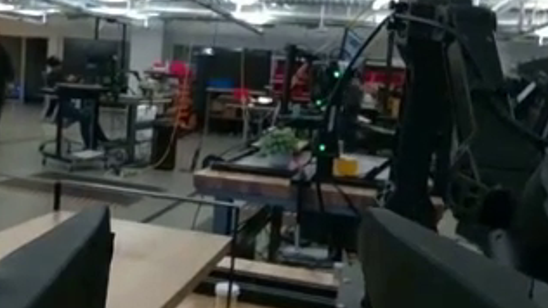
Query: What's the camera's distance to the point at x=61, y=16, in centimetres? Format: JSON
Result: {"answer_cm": 482.3}
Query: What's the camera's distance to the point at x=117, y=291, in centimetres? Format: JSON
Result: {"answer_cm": 37.2}
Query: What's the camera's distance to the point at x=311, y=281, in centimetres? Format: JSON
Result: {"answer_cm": 82.2}
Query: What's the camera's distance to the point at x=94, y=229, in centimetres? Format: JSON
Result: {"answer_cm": 8.9}
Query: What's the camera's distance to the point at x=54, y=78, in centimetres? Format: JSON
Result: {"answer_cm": 466.7}
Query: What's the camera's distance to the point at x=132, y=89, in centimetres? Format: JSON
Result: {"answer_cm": 480.6}
